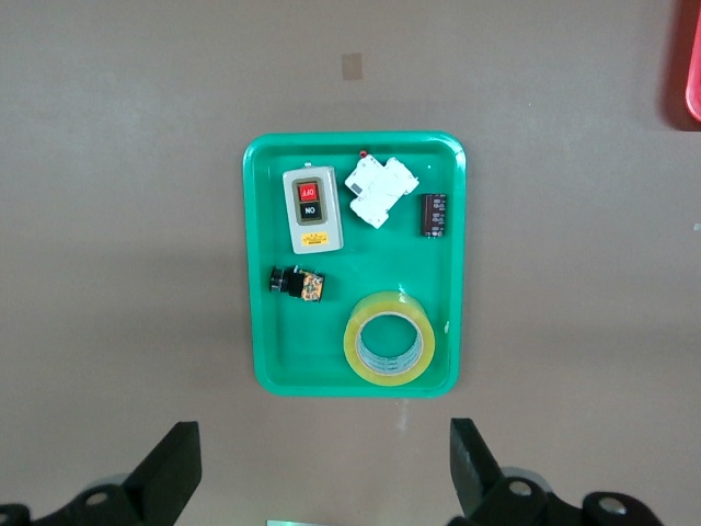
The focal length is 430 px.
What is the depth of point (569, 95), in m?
0.49
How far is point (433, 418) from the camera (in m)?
0.58
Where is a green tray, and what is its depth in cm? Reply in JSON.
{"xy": [298, 334], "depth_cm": 57.0}
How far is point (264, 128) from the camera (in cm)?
51.8
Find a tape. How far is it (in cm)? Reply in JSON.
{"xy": [392, 372], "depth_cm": 52.8}
